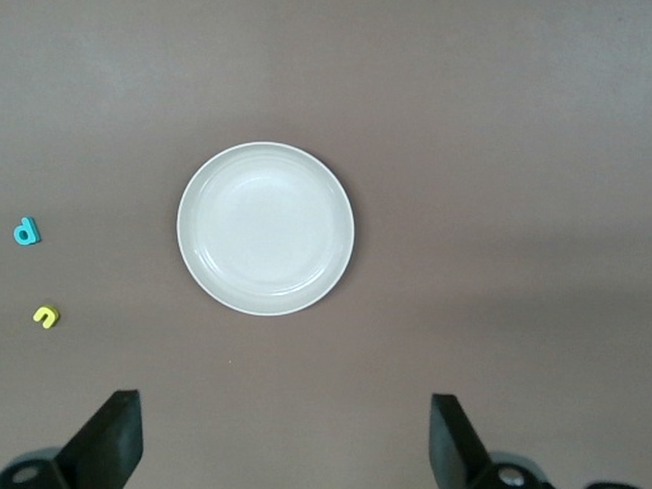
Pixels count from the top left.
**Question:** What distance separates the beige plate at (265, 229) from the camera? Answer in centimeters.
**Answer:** Roughly 56.6 cm

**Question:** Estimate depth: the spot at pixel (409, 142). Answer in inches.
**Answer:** Roughly 21.4 in

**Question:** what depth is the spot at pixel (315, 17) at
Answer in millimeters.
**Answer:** Roughly 517 mm

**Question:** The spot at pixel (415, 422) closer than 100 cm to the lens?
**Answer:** Yes

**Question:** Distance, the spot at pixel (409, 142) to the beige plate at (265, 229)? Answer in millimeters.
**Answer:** Roughly 190 mm

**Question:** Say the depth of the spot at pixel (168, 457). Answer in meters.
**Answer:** Roughly 0.647 m

